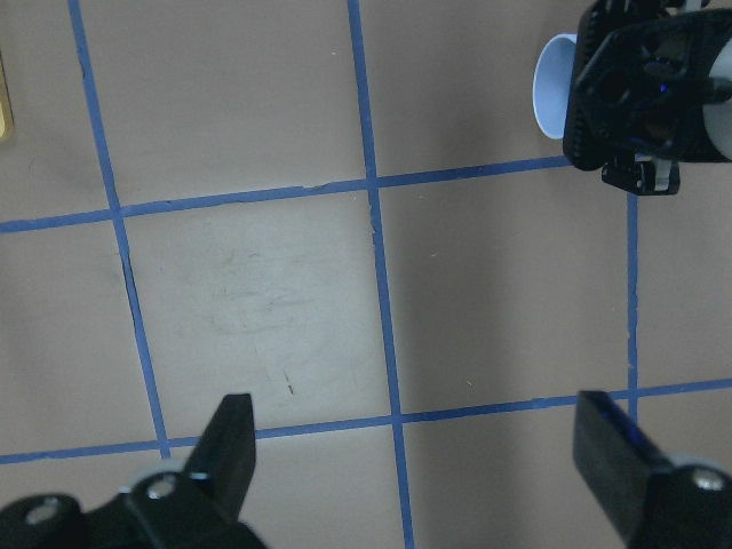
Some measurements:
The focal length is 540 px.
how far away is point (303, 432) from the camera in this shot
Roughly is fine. 55cm
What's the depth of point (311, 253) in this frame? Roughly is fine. 51cm
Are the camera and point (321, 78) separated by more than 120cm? nope
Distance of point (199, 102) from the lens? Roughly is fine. 48cm
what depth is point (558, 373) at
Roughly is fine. 54cm
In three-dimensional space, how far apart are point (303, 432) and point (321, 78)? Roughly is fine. 35cm
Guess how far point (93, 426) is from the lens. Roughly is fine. 54cm
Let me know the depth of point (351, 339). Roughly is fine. 53cm
